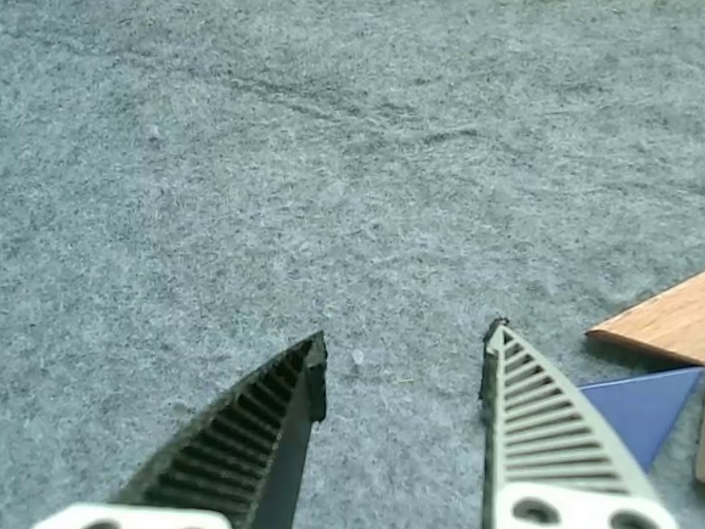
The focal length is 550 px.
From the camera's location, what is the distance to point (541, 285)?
7.32 inches

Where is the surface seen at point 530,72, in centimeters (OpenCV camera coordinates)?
(7.0, -7.6, 21.6)

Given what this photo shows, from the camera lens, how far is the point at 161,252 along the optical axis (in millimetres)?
206

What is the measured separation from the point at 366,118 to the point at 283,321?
0.09 meters

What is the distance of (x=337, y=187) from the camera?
0.21 meters

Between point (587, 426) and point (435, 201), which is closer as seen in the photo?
point (587, 426)

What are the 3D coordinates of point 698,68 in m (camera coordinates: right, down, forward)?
(0.132, -0.075, 0.210)

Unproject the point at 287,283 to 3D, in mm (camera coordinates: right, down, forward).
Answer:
(-23, 7, 196)

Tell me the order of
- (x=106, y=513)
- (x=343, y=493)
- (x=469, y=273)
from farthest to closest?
(x=469, y=273) → (x=343, y=493) → (x=106, y=513)

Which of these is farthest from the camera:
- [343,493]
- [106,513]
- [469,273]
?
[469,273]

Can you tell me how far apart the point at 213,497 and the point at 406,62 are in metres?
0.19

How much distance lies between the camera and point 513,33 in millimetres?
225

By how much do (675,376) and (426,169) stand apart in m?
0.11

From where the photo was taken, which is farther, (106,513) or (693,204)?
(693,204)

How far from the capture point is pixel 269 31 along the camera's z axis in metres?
0.24

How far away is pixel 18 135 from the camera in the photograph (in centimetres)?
23.3

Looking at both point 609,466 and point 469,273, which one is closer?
point 609,466

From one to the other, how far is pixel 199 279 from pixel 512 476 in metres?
0.15

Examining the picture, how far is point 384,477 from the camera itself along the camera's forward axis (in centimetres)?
16.8

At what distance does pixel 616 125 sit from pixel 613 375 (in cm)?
9.4

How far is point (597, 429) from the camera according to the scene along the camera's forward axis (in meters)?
0.09

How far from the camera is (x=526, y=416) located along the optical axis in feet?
0.30

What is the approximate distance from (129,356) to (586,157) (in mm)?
179
